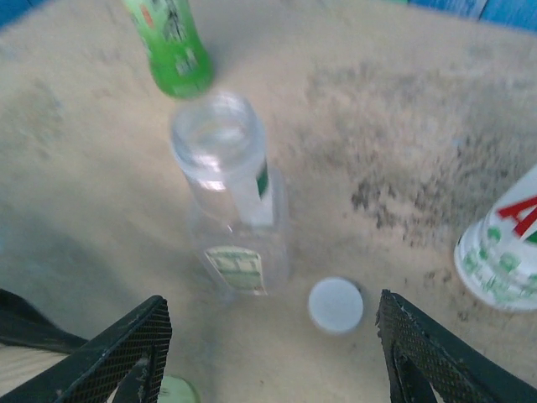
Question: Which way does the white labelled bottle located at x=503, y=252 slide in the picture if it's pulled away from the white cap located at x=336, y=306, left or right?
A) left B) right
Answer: B

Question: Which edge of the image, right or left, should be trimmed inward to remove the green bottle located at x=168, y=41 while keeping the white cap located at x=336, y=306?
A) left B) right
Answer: A

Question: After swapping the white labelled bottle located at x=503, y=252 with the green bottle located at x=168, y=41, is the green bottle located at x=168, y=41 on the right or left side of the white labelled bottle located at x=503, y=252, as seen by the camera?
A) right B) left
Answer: A

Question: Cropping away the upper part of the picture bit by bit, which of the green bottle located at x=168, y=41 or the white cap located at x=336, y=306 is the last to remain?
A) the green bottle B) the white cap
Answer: B

